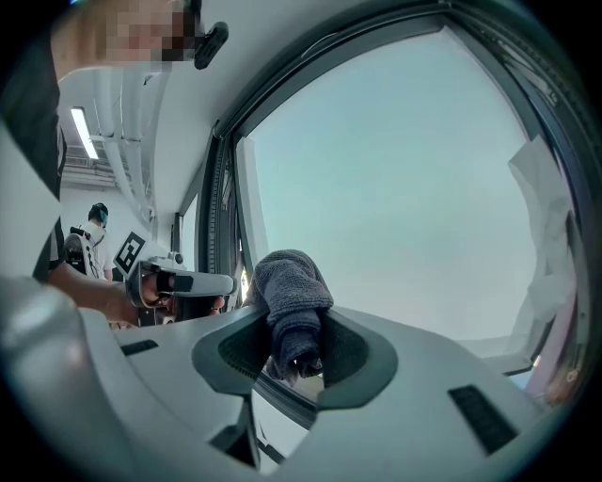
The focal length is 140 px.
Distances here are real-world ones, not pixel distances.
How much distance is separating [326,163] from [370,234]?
19.1cm

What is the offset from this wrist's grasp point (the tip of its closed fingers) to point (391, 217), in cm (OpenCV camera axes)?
(18.3, -8.7, 13.2)

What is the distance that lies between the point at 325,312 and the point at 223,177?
541 millimetres

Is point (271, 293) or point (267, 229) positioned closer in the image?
point (271, 293)

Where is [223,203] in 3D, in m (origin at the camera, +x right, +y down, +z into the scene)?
(-0.261, -0.112, 0.458)

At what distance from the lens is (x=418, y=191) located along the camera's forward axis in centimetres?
20.2

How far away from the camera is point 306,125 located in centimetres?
32.7

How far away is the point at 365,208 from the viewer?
0.270 metres

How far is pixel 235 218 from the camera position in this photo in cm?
48.9

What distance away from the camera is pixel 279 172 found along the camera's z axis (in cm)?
40.8

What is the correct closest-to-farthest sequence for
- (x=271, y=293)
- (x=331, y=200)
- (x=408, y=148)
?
(x=271, y=293), (x=408, y=148), (x=331, y=200)

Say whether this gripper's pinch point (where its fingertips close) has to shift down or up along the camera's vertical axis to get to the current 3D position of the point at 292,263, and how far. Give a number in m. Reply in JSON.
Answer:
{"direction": "up", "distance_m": 0.032}

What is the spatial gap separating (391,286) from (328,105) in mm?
442

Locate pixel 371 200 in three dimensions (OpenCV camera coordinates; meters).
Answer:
(0.145, -0.069, 0.261)

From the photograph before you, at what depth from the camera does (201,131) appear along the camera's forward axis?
502 millimetres

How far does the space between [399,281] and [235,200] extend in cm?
54.1

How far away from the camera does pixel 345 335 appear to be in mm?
68

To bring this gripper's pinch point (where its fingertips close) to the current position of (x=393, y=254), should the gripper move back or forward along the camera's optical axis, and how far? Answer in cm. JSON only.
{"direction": "forward", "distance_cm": 13.5}

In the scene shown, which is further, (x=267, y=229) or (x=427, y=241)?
(x=267, y=229)

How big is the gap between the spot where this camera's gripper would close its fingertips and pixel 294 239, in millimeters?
294

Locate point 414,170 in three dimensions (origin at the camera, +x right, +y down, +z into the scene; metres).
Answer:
(0.209, -0.117, 0.200)

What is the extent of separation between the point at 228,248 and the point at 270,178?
27.6 centimetres

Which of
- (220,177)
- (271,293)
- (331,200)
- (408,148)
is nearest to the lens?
(271,293)

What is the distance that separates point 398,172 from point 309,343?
0.965 ft

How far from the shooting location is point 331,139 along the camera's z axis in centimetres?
29.3

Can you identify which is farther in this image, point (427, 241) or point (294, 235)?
point (294, 235)

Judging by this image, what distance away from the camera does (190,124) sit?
0.443m
